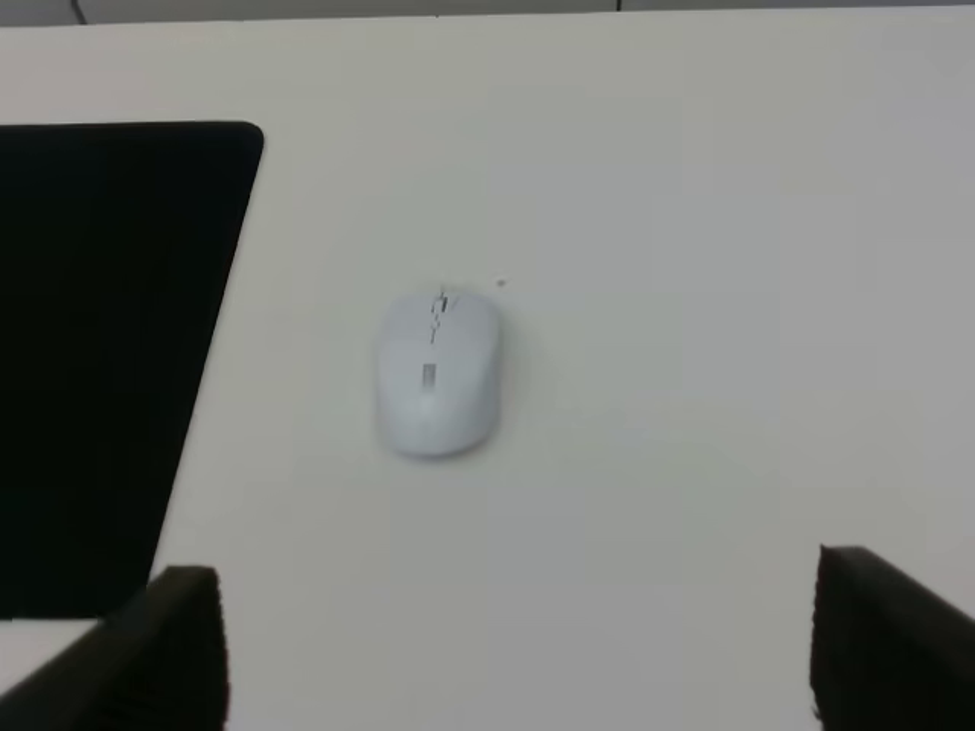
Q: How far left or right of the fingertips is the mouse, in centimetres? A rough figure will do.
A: Left 2 cm.
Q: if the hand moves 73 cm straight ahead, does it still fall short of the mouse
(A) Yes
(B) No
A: B
